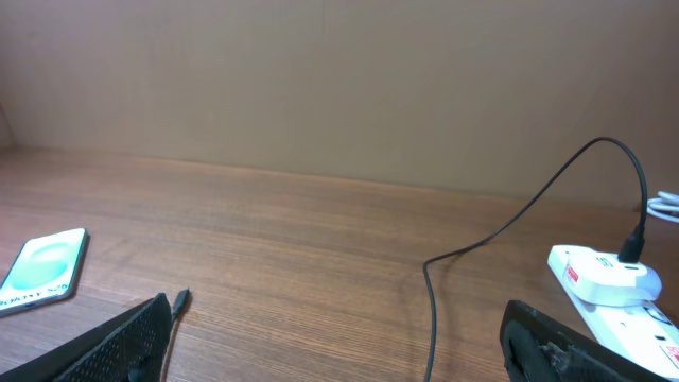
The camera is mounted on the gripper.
Question: As the wrist camera sees it, which direction, left or right, brings the gripper toward contact with the white adapter at (611, 288)?
(A) right
(B) left
Answer: A

Question: In a horizontally mirrored copy of this shot, the phone at (40, 280) sits on which side of the white adapter at (611, 288), left or right?
(A) left
(B) right
Answer: B

